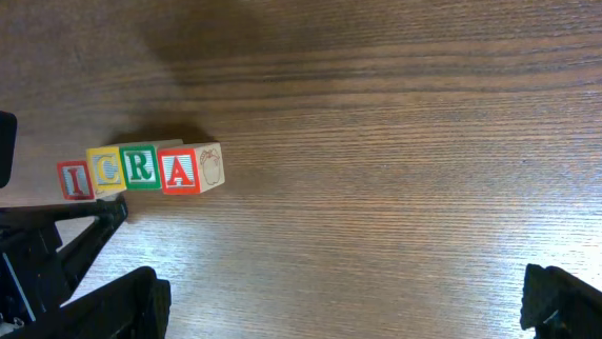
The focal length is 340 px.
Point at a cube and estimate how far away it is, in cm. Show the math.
Pixel: (72, 170)
Opposite edges: (71, 161), (79, 199)
Span in the image = √((79 - 71)² + (199 - 161)²) = 39 px
Actual span ≈ 2.8 cm
Depth = focal length · actual span / span in the image = 340 · 2.8 / 39 = 24.4 cm
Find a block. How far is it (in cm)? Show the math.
Pixel: (191, 161)
Opposite edges: (188, 145), (194, 192)
Span in the image = √((194 - 188)² + (192 - 145)²) = 47 px
Actual span ≈ 3.1 cm
Depth = focal length · actual span / span in the image = 340 · 3.1 / 47 = 22.4 cm
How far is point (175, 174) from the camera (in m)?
0.23
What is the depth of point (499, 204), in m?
0.21
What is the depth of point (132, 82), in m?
0.26
